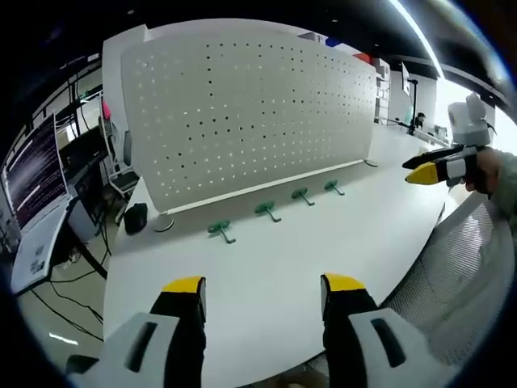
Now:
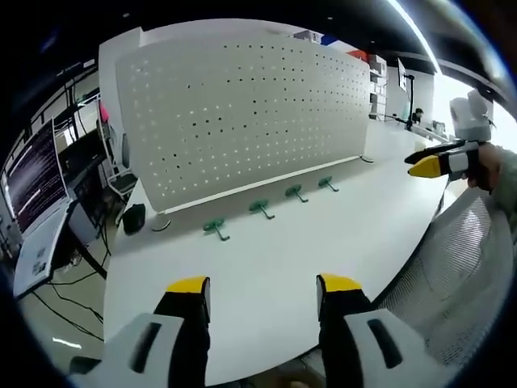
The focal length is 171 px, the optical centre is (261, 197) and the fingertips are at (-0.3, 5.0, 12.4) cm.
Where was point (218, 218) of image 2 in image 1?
[224, 220]
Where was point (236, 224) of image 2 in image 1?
[242, 226]
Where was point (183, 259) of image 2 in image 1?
[187, 260]
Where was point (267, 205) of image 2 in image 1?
[274, 208]
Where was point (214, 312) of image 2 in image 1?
[210, 313]
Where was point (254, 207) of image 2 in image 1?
[260, 209]
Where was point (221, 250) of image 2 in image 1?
[226, 253]
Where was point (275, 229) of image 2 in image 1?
[281, 232]
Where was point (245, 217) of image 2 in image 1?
[252, 220]
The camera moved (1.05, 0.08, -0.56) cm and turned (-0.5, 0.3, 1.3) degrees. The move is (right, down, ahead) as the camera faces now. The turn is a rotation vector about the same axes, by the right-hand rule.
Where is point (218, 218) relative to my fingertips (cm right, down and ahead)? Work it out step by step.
Same point in image 1: (224, 220)
Lens distortion: small
Without the rotation = (224, 220) rotated by (0.5, -0.3, -1.3) degrees = (224, 219)
Shift in x = 224 - 218 = 6 px, too small to triangulate
Depth ≈ 33.5 cm
Right of the camera ≈ -8.6 cm
Down from the camera ≈ 4.2 cm
Offset = (right, down, depth) - fingertips = (-8.6, 4.2, 33.5) - (-0.3, 5.0, 12.4) = (-8.3, -0.8, 21.1) cm
Between the fingers? no
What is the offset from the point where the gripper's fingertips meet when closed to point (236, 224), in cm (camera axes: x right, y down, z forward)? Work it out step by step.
Same point in image 1: (242, 226)
Lens distortion: small
Without the rotation = (242, 226) rotated by (0.5, -0.3, -1.3) degrees = (242, 225)
Shift in x = 242 - 236 = 6 px, too small to triangulate
Depth ≈ 31.9 cm
Right of the camera = (x - centre x) × depth / focal length = (236 - 261) × 31.9 / 171 = -4.7 cm
Down from the camera = (y - centre y) × depth / focal length = (224 - 197) × 31.9 / 171 = 5.0 cm
Offset = (right, down, depth) - fingertips = (-4.7, 5.0, 31.9) - (-0.3, 5.0, 12.4) = (-4.4, 0.0, 19.5) cm
Between the fingers? no
